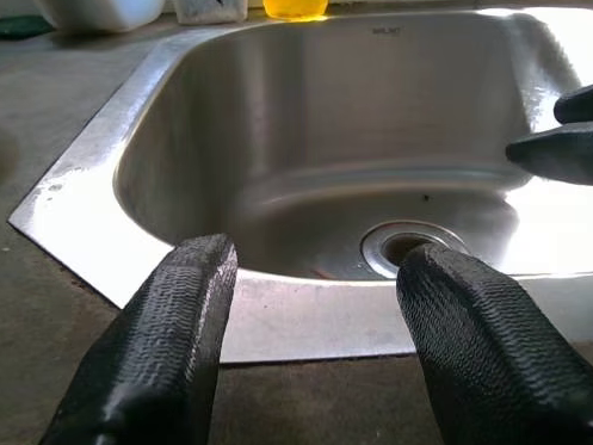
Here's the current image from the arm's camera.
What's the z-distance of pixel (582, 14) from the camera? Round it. Estimated at 48 centimeters.
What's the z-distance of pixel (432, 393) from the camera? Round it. Estimated at 9 centimeters.
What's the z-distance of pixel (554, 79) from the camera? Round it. Estimated at 50 centimeters.
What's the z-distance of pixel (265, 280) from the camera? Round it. Estimated at 13 centimeters.
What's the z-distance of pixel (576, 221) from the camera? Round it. Estimated at 49 centimeters.
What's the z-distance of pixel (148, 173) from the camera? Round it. Estimated at 25 centimeters.
